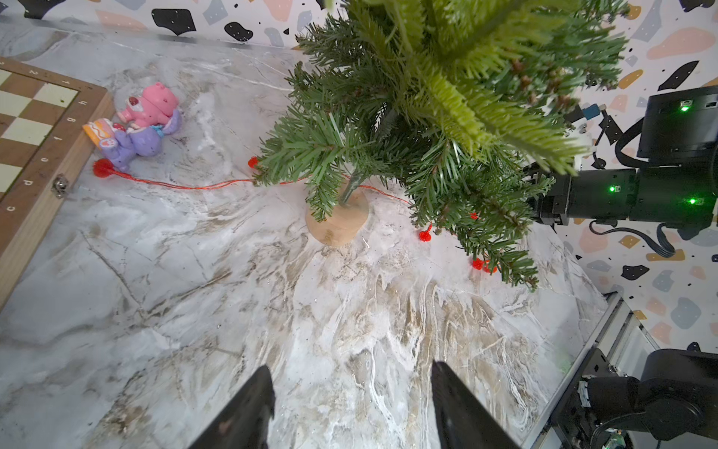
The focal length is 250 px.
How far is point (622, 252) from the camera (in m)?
0.551
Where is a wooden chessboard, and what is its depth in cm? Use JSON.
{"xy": [58, 147], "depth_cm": 23.8}
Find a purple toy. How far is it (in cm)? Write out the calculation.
Position in the image: (131, 144)
Edge pixels: (104, 155), (180, 115)
Span in pixels = sqrt((180 - 104)**2 + (155 - 115)**2) = 86 px
Actual span ~ 9.5 cm
Distance from the camera = focal length * actual span / span in pixels = 250 * 9.5 / 86 = 27.6 cm
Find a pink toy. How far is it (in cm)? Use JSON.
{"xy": [148, 109], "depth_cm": 29.8}
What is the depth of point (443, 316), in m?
0.360
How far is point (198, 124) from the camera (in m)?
0.345
